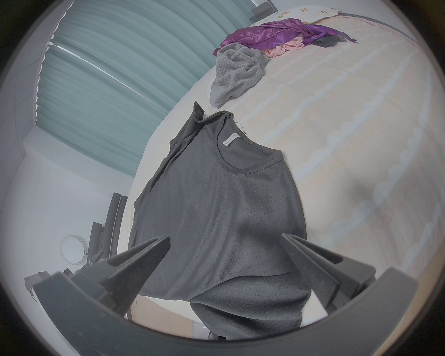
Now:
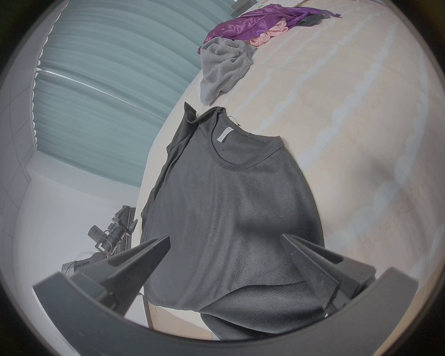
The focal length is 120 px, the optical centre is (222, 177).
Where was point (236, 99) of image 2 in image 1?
[245, 107]
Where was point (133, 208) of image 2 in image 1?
[125, 197]
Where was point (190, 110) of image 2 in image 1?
[199, 109]
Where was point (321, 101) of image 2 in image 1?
[321, 125]
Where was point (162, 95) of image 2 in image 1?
[169, 87]
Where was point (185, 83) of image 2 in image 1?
[193, 79]
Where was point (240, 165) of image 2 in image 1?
[242, 170]
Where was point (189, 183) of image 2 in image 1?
[189, 179]
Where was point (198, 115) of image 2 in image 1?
[206, 116]
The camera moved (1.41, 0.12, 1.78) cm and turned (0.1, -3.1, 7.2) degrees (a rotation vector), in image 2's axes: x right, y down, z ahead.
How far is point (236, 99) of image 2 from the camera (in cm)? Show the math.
In image 1: (245, 107)
Lens distortion: too large to triangulate
Depth by eye ≈ 22.4 cm
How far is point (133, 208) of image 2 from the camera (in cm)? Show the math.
In image 1: (125, 197)
Lens distortion: too large to triangulate
Depth by eye ≈ 197.8 cm
